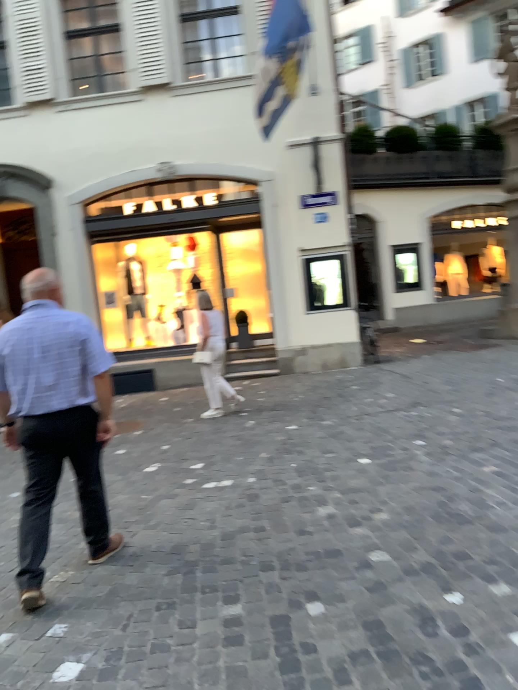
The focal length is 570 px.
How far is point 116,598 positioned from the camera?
2.80m

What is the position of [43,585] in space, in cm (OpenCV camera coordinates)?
(-113, 130, 302)

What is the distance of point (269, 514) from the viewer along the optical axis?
3.59m

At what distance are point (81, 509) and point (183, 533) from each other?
0.64 m

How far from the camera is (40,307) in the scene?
301 centimetres

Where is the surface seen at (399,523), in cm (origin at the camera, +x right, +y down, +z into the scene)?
(79, 103, 320)

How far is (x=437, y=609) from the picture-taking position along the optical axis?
2.35m

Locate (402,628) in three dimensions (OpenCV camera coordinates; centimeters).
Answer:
(57, 114, 226)

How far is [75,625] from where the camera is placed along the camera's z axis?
2.61 metres

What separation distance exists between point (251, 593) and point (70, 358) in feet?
4.77

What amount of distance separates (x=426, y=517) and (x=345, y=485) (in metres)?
0.78

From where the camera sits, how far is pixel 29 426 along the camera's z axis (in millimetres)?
2889

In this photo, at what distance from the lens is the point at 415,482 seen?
12.4ft

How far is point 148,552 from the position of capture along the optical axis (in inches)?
129

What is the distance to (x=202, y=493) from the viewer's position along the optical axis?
13.8 ft

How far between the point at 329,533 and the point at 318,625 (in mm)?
855
